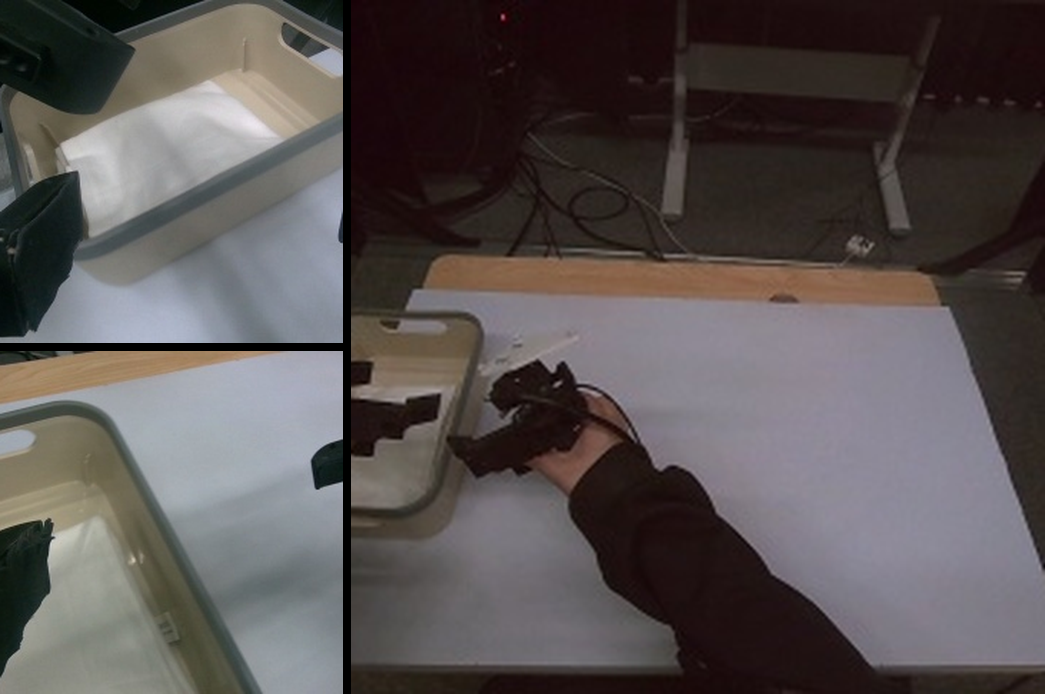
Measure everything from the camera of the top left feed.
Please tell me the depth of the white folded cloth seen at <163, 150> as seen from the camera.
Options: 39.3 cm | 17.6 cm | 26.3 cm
26.3 cm
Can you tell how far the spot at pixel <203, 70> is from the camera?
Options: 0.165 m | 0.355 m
0.355 m
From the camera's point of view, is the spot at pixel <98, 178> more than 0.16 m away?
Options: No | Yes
Yes
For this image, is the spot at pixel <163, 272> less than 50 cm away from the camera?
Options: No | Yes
Yes
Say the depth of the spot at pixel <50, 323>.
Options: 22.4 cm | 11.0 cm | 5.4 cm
22.4 cm
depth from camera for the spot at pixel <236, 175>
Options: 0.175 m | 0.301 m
0.175 m
